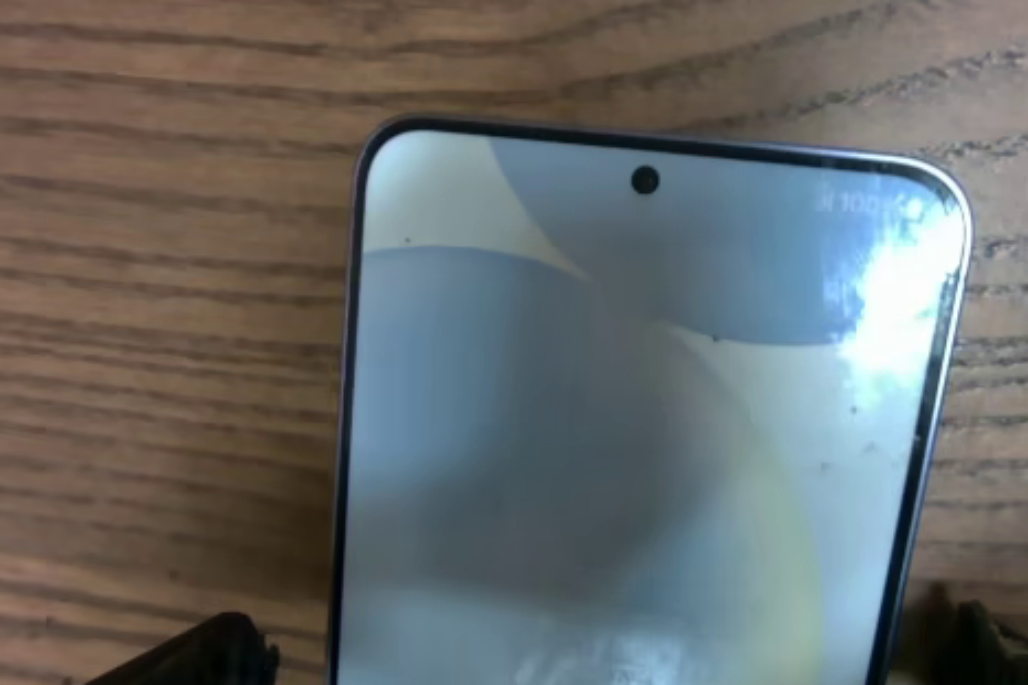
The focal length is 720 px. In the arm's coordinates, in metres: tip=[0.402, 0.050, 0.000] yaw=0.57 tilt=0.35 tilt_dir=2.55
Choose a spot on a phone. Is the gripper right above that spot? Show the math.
Phone: pixel (635, 441)
Spot straight below the gripper: (605, 647)
Gap right in the image ≈ 0.004 m
Gap up in the image ≈ 0.028 m
Image right, in the arm's axes = (cos(yaw), sin(yaw)) = (cos(0.57), sin(0.57)) = (0.842, 0.540)
Image up, in the arm's axes = (-sin(yaw), cos(yaw)) = (-0.540, 0.842)
Move = gap right * image right + gap up * image up = 0.004 * (0.842, 0.540) + 0.028 * (-0.540, 0.842) = (-0.012, 0.026) m
Goal = tip + move = (0.402, 0.050) + (-0.012, 0.026) = (0.390, 0.076) m
Length of the move = sqrt((-0.012)^2 + 0.026^2) = 0.029 m
Lined up (within 0.02 m)? 0.029 >= 0.02, so no
